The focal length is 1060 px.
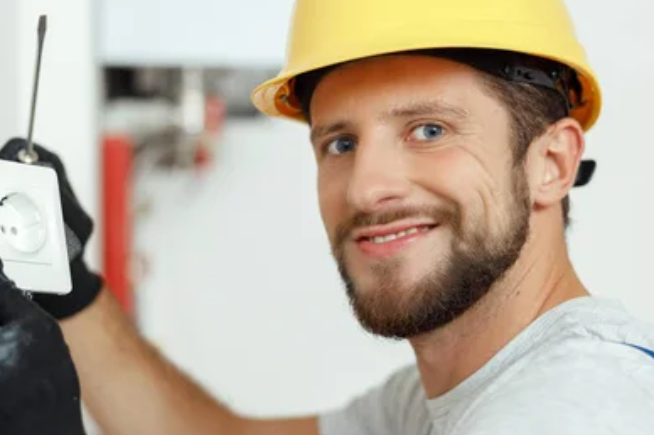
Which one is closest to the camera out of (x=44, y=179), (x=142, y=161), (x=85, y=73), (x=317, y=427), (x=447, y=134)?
(x=44, y=179)

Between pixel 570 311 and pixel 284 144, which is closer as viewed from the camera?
pixel 570 311

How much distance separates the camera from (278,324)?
8.10 ft

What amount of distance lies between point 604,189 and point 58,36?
1.30 metres

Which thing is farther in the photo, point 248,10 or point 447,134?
point 248,10

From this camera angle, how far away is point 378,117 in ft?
3.96

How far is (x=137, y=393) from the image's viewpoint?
57.9 inches

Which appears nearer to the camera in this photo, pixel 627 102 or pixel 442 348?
pixel 442 348

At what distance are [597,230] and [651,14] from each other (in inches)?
20.2

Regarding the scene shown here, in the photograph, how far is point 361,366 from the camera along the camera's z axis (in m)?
2.48

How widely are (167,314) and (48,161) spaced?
1.25m

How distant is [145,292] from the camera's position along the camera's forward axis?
2.44 m

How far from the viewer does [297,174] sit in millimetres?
2496

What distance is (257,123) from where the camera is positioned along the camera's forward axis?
2.51m

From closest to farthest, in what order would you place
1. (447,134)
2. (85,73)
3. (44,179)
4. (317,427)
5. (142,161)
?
1. (44,179)
2. (447,134)
3. (317,427)
4. (85,73)
5. (142,161)

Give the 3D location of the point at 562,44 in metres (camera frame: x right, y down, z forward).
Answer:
(0.27, -0.20, 1.23)

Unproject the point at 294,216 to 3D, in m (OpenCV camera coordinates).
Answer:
(-0.08, 0.00, 2.48)

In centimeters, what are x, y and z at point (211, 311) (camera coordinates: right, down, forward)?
(-27, 22, 246)

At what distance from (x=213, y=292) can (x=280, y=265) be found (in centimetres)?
17

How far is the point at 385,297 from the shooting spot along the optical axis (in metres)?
1.23

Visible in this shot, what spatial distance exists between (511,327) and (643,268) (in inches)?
51.5

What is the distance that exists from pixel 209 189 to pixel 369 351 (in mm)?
531

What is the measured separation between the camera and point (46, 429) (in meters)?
0.94
